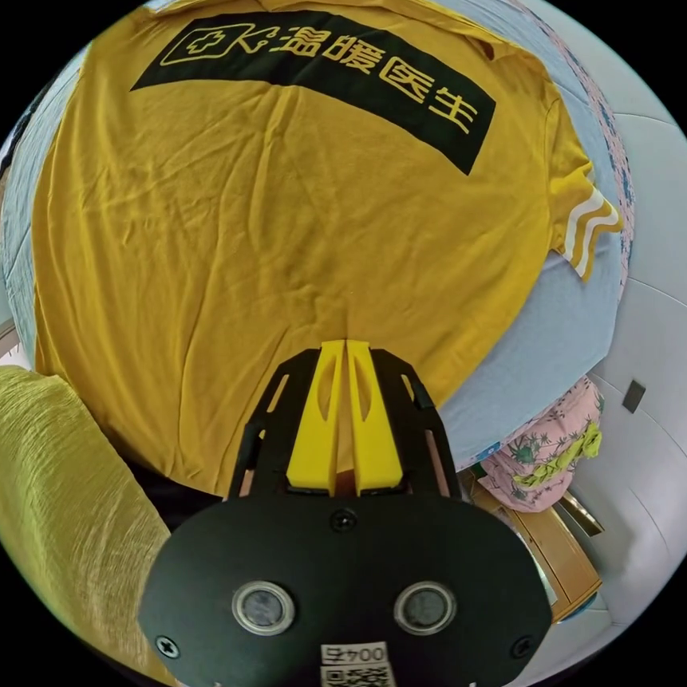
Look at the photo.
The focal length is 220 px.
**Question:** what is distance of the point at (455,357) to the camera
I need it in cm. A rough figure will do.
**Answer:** It's about 20 centimeters away.

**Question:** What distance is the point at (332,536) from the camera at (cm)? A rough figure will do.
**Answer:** I'd estimate 4 centimeters.

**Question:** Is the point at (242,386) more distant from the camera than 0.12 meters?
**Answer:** yes

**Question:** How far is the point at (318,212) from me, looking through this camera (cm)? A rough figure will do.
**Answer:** It's roughly 14 centimeters from the lens.

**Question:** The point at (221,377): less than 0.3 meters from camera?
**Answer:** yes

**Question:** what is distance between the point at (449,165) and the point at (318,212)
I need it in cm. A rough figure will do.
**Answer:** It comes to 12 centimeters.

